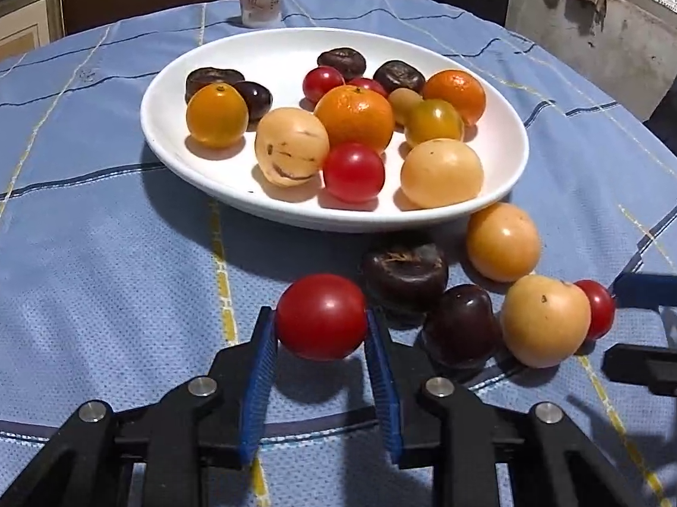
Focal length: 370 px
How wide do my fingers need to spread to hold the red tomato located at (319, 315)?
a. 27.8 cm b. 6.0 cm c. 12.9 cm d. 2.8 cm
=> d. 2.8 cm
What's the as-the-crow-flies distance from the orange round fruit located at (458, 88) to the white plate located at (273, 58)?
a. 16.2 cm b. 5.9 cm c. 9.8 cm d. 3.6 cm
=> a. 16.2 cm
